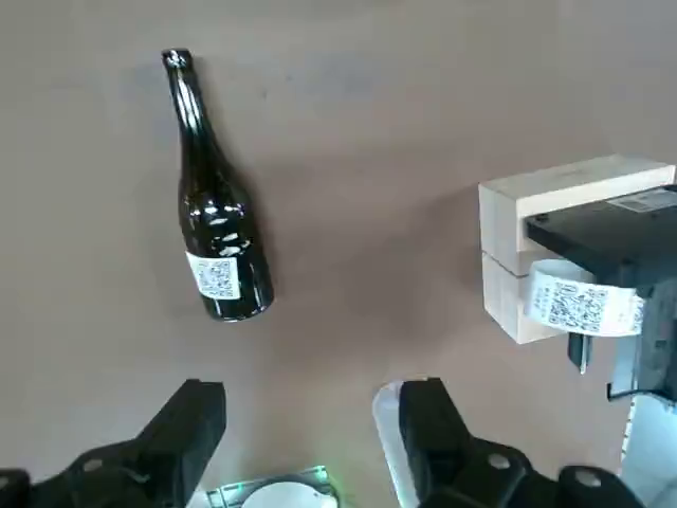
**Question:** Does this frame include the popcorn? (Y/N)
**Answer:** N.

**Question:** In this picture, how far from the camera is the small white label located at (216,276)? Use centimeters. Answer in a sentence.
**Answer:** That's 45.2cm.

